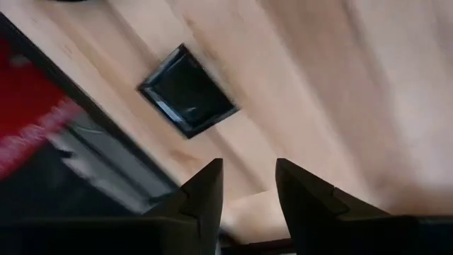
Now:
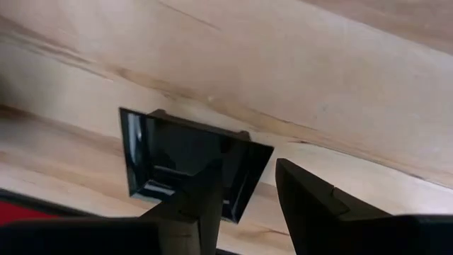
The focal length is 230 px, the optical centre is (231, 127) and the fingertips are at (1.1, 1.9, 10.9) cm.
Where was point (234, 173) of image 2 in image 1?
[208, 111]
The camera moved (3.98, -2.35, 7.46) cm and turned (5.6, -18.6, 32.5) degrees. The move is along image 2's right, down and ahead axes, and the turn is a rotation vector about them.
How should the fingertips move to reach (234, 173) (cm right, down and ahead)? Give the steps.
Same point in image 1: (208, 111)
Lens distortion: small
Corrected for the turn = (208, 111) rotated by (-5.6, 18.6, -32.5) degrees = (281, 126)
Disparity in x = 281 - 234 = 47 px
Pixels from centre = 281 - 231 = 50 px
Depth = (focal length * move right - pixels from centre * move ahead) / disparity = (230 * 3.98 - 50 * 7.46) / 47 = (915.4 - 373) / 47 = 542.4 / 47 = 11.5 cm
Right of the camera = (x - centre x) * depth / focal length = (234 - 231) * 11.5 / 230 = 0.1 cm
Down from the camera = (y - centre y) * depth / focal length = (173 - 127) * 11.5 / 230 = 2.3 cm
From the fingertips = (right, down, depth) - fingertips = (0.1, 2.3, 11.5) - (1.1, 1.9, 10.9) = (-1.0, 0.4, 0.6) cm
Between the fingers? yes
